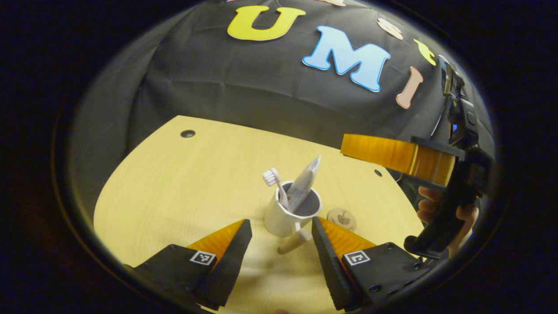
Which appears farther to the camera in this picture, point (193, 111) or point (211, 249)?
point (193, 111)

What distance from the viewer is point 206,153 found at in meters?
0.442

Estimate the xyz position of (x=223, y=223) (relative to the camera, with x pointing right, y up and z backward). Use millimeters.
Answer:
(-118, -160, -255)

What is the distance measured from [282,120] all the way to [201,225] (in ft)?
1.949

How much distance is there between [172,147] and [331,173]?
61.5 centimetres

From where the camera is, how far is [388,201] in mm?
461

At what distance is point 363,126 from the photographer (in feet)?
2.129

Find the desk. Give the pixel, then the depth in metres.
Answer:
[172,193], 0.270 metres

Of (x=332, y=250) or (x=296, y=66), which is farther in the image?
(x=296, y=66)

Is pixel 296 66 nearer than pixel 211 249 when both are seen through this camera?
No

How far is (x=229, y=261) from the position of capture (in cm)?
6.9

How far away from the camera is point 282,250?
8.57 inches

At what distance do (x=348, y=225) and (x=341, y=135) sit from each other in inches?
20.54

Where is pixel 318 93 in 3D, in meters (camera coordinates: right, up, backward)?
(0.180, 0.334, -0.582)

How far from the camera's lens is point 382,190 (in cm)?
52.1

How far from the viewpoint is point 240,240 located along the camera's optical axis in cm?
10.4

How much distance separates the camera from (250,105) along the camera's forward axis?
2.073 ft

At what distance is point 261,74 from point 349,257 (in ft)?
2.322
